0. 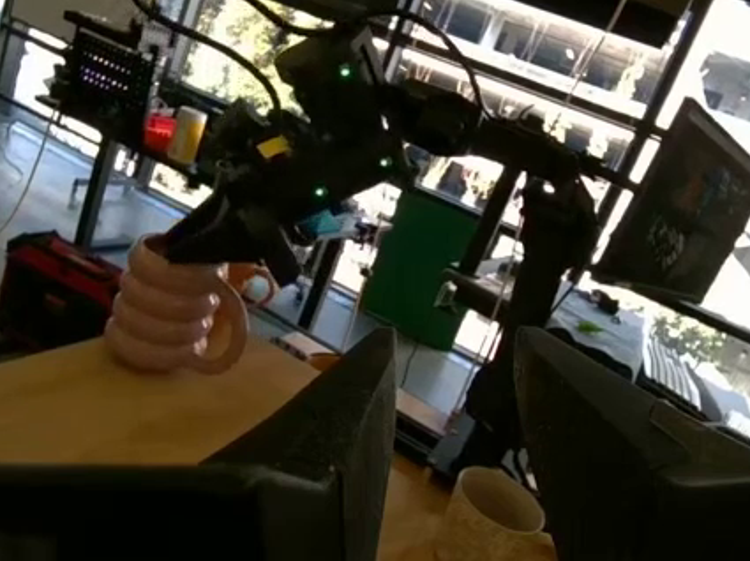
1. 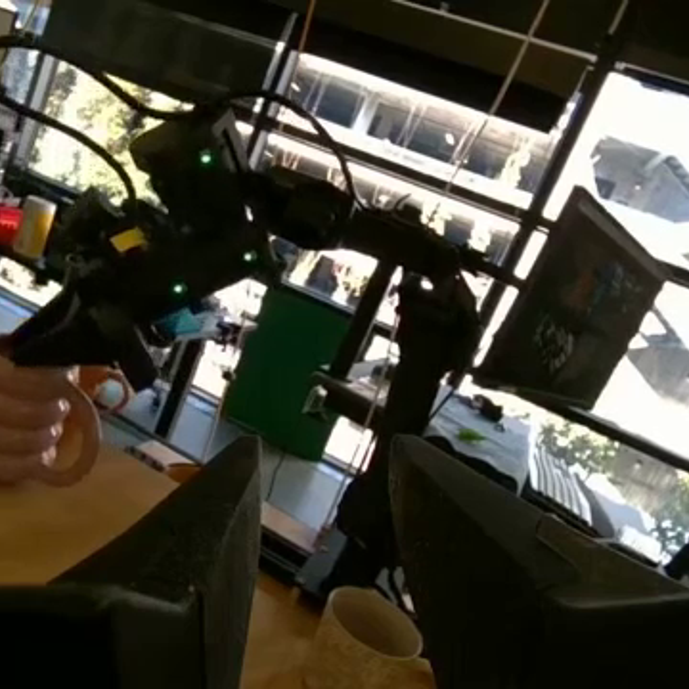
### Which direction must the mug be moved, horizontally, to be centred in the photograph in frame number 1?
Right.

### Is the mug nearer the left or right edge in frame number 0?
Left.

